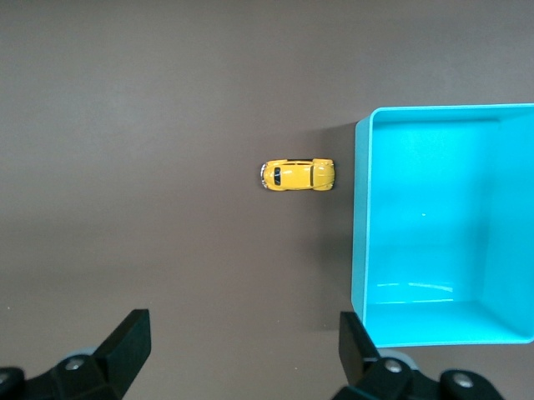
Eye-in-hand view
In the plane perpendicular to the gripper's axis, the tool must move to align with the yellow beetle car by 3.1 in right and 2.5 in up.
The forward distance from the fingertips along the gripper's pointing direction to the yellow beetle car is 12.2 in.
